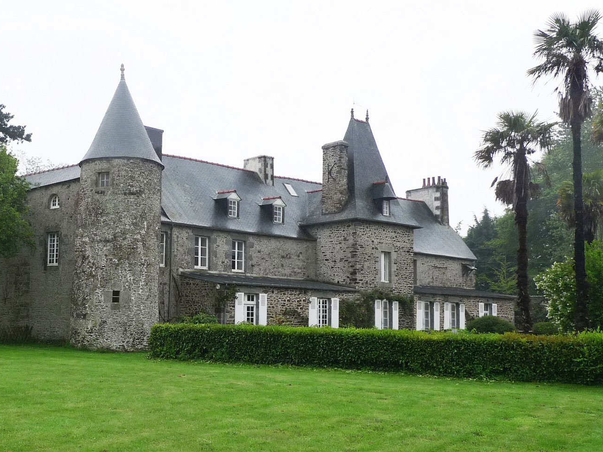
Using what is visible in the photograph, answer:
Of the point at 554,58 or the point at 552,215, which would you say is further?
the point at 552,215

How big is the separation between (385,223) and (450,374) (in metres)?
15.6

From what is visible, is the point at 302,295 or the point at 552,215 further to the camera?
the point at 552,215

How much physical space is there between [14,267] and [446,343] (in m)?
18.3

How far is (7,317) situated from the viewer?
89.4 ft

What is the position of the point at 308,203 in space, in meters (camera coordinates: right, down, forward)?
(0.33, -1.06, 33.69)

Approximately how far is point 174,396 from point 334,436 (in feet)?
12.7

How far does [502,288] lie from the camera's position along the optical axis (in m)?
48.8

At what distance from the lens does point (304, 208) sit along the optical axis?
33345 mm

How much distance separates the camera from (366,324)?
2981 cm

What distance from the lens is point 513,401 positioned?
41.2ft

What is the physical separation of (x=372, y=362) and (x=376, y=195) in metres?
15.1

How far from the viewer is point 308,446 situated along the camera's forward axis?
9.46m

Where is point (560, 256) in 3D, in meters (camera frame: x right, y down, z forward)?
(16.97, 1.97, 46.20)

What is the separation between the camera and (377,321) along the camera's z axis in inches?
1192

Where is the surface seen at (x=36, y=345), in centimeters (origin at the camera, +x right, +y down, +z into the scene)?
(-949, 428, 2511)

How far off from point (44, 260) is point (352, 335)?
45.6 ft

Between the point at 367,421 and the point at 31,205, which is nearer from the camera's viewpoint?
the point at 367,421

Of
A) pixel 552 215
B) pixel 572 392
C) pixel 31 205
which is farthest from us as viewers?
pixel 552 215

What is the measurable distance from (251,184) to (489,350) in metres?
18.5

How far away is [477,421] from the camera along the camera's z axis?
10.9m

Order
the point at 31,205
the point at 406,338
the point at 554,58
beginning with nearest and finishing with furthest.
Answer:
1. the point at 406,338
2. the point at 554,58
3. the point at 31,205

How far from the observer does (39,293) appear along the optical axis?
26.3 m
